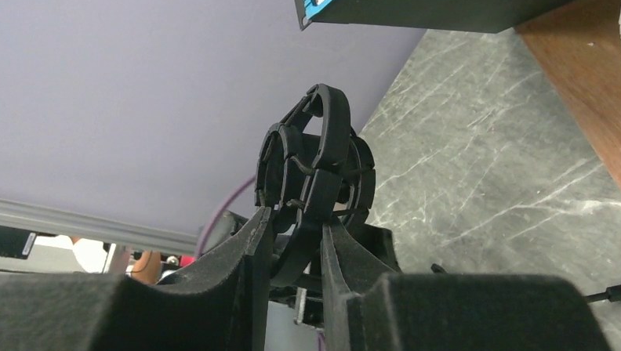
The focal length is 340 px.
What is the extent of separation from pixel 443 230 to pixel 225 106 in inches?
16.92

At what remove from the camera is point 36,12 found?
486mm

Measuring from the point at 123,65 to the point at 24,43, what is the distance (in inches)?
5.27

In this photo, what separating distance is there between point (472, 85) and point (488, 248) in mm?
226

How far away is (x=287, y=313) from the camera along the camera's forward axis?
28.26 inches

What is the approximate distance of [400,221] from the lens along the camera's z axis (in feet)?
1.695

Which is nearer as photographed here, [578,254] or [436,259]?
[578,254]

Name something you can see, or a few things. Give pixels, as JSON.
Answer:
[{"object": "shock mount", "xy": [315, 154]}]

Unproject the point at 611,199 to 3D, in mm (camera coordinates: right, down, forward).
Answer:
(265, 21, 297)

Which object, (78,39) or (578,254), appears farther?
(78,39)

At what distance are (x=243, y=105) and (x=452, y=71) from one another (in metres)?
0.364

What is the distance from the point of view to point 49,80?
542 millimetres

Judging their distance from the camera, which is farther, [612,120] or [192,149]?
[192,149]

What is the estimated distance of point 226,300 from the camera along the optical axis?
6.7cm

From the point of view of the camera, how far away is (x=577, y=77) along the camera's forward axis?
0.337 meters

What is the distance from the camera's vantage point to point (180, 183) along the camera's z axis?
703 mm

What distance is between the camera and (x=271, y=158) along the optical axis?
187 mm

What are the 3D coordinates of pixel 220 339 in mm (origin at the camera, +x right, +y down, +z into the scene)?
(-17, 31, 64)
